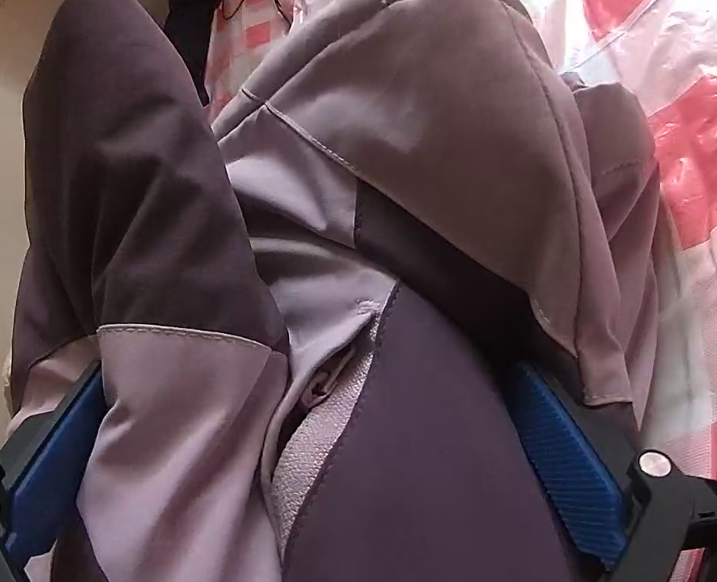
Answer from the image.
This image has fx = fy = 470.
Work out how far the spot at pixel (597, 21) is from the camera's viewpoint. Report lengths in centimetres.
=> 18.7
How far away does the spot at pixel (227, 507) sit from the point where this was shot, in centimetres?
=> 8.2
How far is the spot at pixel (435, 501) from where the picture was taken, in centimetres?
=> 7.9
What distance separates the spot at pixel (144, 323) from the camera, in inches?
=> 3.5
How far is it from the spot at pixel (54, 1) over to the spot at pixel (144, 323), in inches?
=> 53.6
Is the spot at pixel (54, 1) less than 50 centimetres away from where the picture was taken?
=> no
